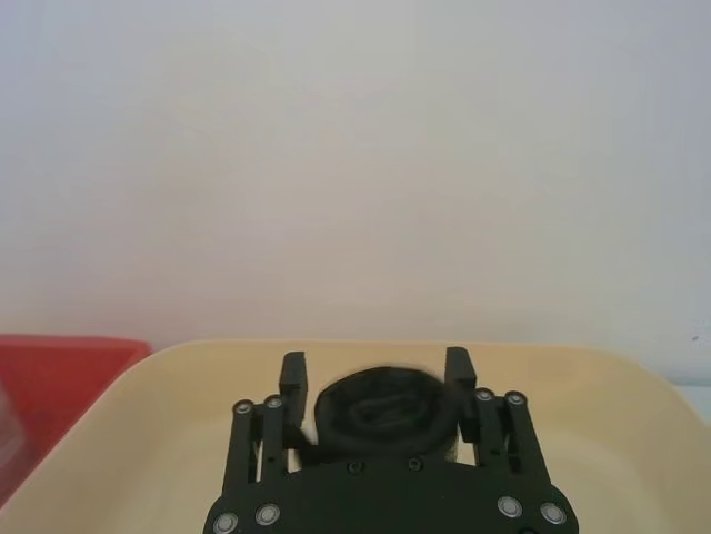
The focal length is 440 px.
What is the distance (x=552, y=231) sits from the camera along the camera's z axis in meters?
0.328

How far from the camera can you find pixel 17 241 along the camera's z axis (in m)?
0.411

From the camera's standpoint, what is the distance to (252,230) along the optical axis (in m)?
0.381

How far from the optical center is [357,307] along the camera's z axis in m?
0.393

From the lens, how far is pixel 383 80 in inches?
11.87

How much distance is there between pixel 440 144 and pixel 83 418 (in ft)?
0.938

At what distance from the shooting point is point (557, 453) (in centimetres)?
30.3

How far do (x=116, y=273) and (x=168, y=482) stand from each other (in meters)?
0.211

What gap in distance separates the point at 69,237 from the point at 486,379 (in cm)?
38.6

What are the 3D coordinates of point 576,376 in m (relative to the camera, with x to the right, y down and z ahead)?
(0.153, 0.077, 0.304)

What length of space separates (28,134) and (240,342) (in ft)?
0.856

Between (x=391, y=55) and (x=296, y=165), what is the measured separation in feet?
0.355

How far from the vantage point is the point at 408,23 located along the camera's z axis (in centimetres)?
28.2

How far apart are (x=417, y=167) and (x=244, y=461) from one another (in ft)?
0.823

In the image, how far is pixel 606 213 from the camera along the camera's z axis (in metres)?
0.315

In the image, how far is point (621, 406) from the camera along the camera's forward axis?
0.971ft

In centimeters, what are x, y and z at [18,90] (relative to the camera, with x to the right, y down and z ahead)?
(-27.6, -14.4, 35.2)

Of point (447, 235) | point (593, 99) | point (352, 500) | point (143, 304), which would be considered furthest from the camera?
point (143, 304)

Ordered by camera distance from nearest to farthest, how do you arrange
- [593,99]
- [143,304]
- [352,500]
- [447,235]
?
[352,500] < [593,99] < [447,235] < [143,304]

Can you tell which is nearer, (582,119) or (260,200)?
(582,119)

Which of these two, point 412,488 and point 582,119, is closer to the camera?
point 412,488

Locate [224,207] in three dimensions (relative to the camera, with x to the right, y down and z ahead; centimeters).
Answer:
(-11.4, -5.1, 37.5)

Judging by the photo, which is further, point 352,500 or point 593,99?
point 593,99
